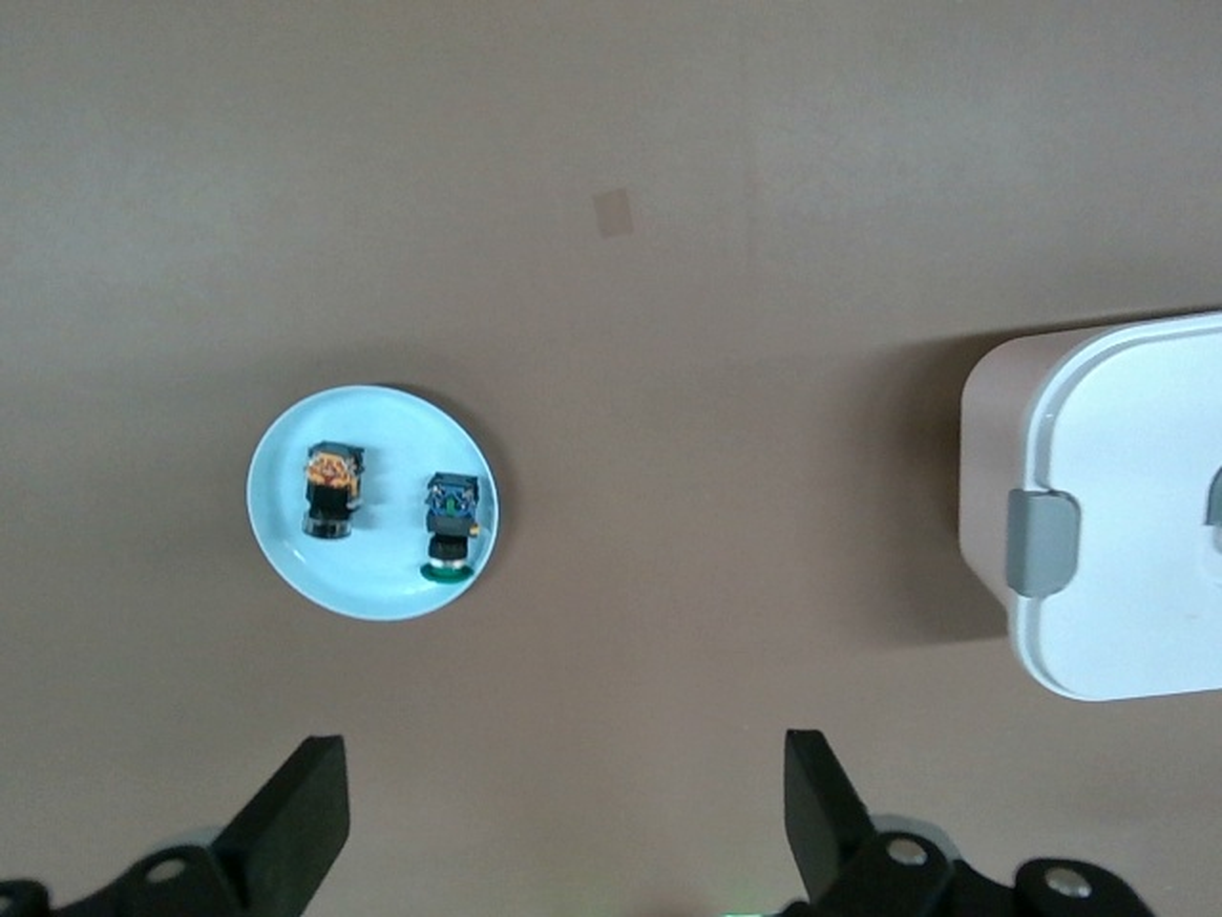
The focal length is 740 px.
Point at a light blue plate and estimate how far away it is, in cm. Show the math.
Pixel: (382, 577)
Endpoints: (247, 503), (499, 503)
Size in the image = 499 - 247 = 252 px
Real size ≈ 18.5 cm
Distance = focal length * real size / size in the image = 740 * 18.5 / 252 = 54.3 cm
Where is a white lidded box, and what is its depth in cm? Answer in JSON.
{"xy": [1125, 509], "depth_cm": 41.8}
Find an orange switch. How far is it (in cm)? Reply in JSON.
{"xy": [331, 491], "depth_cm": 52.7}
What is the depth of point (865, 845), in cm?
11.0
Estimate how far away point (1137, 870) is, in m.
0.69
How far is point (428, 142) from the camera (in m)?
0.49
